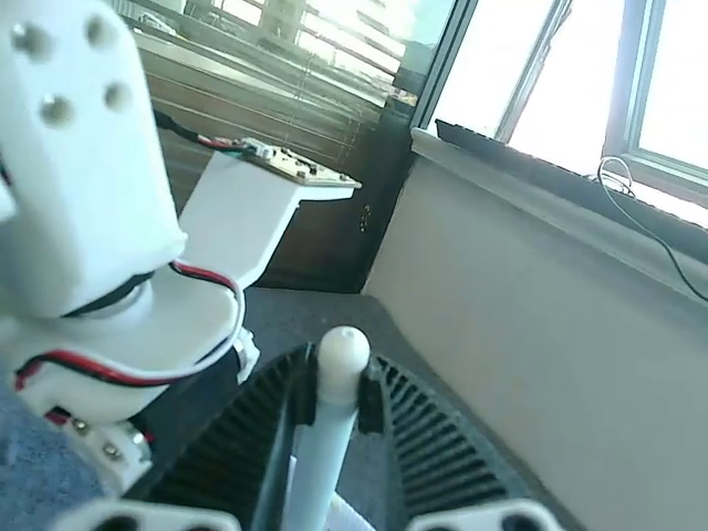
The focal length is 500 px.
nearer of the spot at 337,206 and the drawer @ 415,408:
no drawer visible
